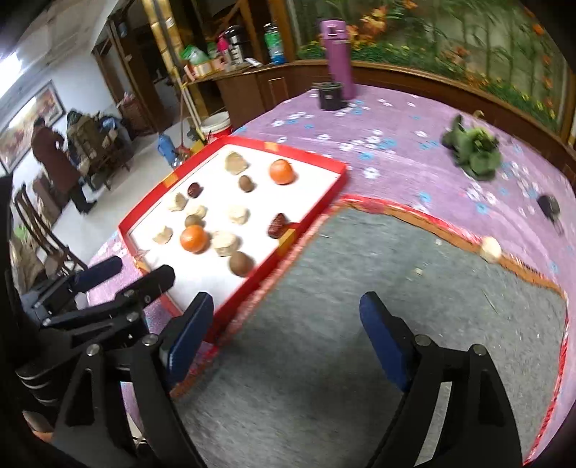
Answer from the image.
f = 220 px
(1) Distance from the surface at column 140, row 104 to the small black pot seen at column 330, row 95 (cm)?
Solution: 369 centimetres
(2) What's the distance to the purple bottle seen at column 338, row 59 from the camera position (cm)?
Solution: 39 centimetres
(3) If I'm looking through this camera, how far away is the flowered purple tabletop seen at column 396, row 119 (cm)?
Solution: 38 centimetres
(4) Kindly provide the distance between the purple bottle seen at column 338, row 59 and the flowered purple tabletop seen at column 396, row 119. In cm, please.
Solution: 20 centimetres
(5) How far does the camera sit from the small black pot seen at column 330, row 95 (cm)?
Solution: 41 centimetres
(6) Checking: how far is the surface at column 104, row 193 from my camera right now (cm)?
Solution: 219 centimetres
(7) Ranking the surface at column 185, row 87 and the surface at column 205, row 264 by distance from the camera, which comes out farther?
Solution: the surface at column 185, row 87
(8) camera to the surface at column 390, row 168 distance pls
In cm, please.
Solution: 29 centimetres
